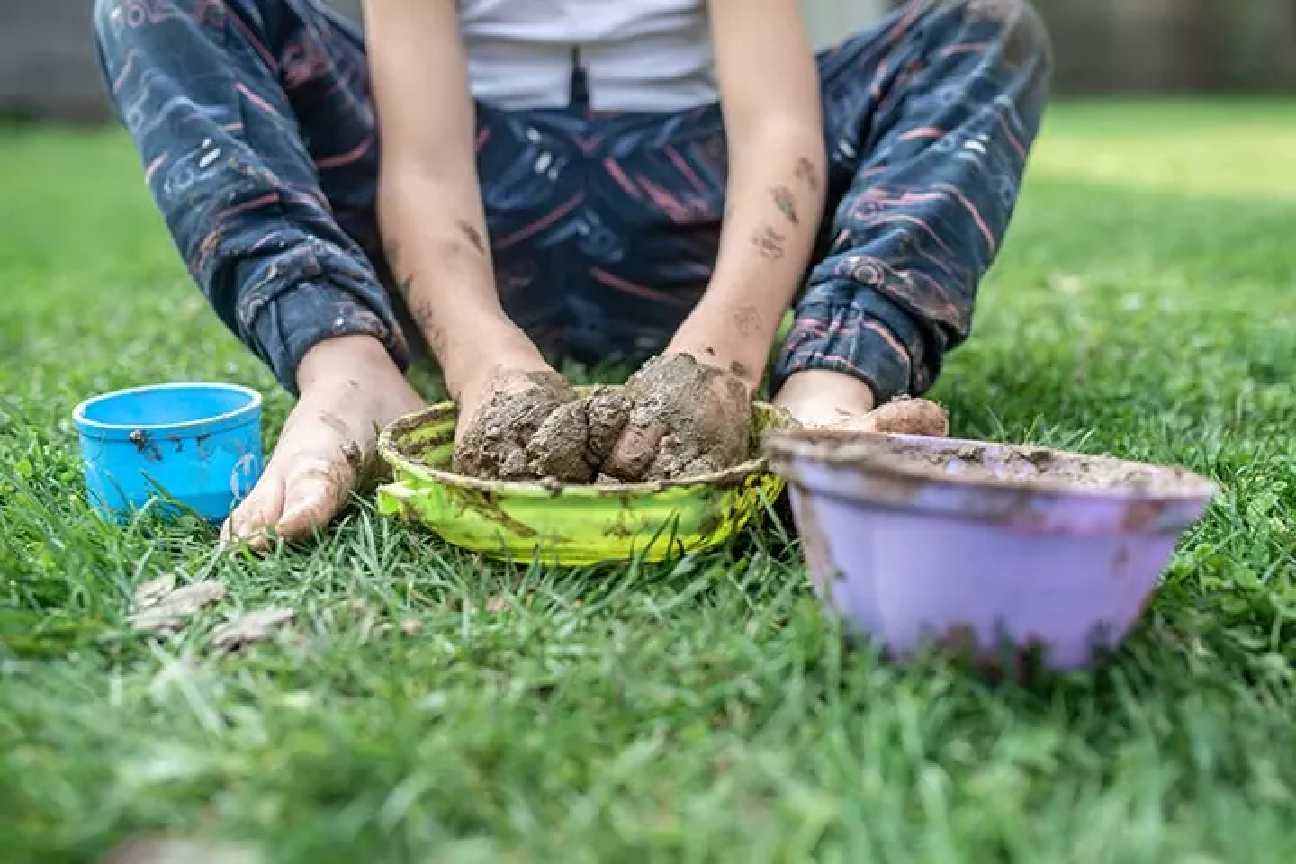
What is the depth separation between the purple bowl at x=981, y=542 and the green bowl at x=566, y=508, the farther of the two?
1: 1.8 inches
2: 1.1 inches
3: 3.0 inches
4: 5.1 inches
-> 4: 5.1 inches
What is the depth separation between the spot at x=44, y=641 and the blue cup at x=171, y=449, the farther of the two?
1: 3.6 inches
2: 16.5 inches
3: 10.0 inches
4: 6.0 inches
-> 4: 6.0 inches
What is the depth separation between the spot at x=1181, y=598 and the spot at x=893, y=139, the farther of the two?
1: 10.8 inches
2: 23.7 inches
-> 1: 10.8 inches
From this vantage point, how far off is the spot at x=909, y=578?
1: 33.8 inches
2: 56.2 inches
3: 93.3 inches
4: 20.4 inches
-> 1: 33.8 inches
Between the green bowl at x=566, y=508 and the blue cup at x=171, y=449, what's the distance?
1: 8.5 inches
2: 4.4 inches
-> 1: 8.5 inches
